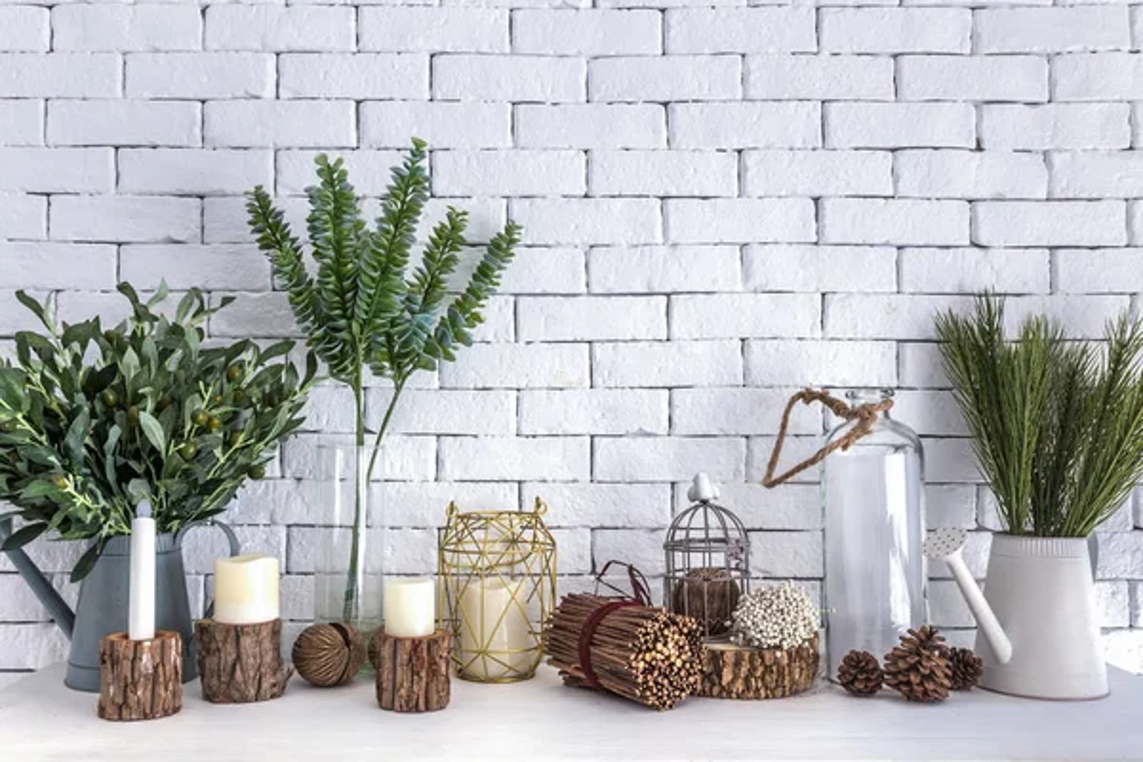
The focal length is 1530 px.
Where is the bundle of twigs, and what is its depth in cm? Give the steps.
Pixel: (625, 650)
Opposite edges: (545, 627), (701, 669)
Size in the image = sqrt((701 - 545)**2 + (669 - 627)**2) = 162 px
Real size ~ 16.1 cm
Depth = focal length * real size / size in the image = 1530 * 16.1 / 162 = 152.1 cm
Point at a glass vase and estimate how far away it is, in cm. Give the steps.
Pixel: (871, 536)
Opposite edges: (867, 650), (879, 391)
Size in the image = sqrt((879 - 867)**2 + (650 - 391)**2) = 259 px
Real size ~ 27.9 cm
Depth = focal length * real size / size in the image = 1530 * 27.9 / 259 = 164.8 cm
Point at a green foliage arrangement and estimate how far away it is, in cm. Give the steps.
Pixel: (378, 292)
Opposite edges: (351, 620), (416, 140)
Size in the image = sqrt((416 - 351)**2 + (620 - 140)**2) = 484 px
Real size ~ 53.9 cm
Depth = focal length * real size / size in the image = 1530 * 53.9 / 484 = 170.4 cm
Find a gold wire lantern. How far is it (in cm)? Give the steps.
Pixel: (498, 591)
Opposite edges: (496, 681), (498, 511)
Size in the image = sqrt((498 - 496)**2 + (681 - 511)**2) = 170 px
Real size ~ 18.4 cm
Depth = focal length * real size / size in the image = 1530 * 18.4 / 170 = 165.6 cm
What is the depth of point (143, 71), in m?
1.807
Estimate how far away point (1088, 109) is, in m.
1.801
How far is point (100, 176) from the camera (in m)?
1.805
